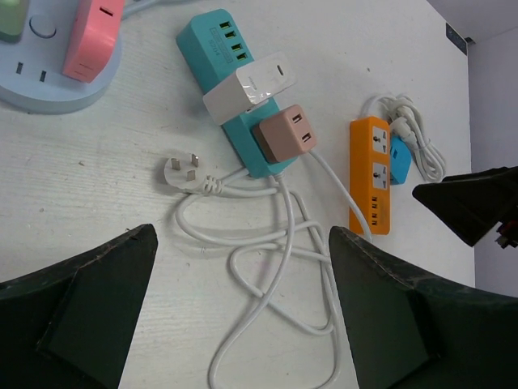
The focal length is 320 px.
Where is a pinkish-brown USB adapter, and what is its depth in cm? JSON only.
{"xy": [285, 135], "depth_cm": 27.1}
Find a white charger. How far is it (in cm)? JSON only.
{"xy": [256, 81], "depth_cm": 23.3}
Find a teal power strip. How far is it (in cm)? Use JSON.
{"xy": [211, 44], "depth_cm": 28.1}
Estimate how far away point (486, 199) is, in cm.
28.3
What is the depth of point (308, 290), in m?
0.376
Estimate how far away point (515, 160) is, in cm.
67.6
